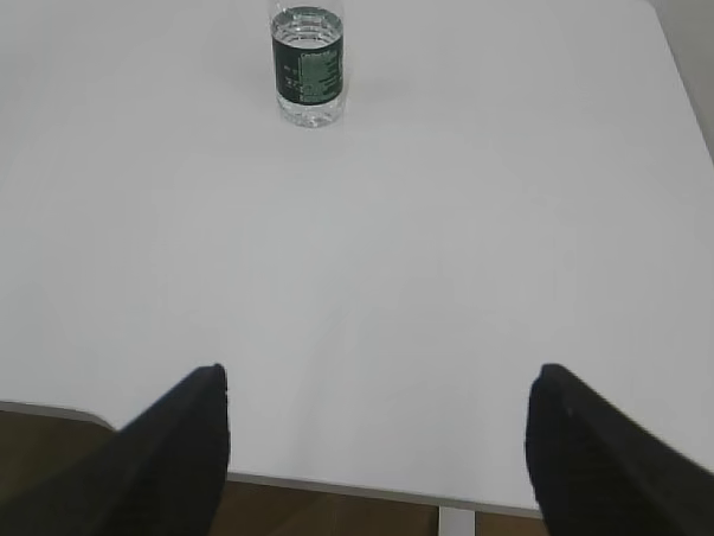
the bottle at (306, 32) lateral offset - 0.045 metres to the left
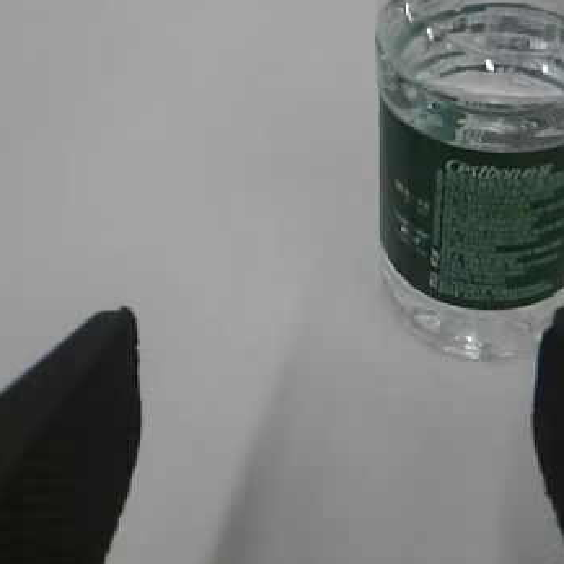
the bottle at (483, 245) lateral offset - 0.038 metres to the right
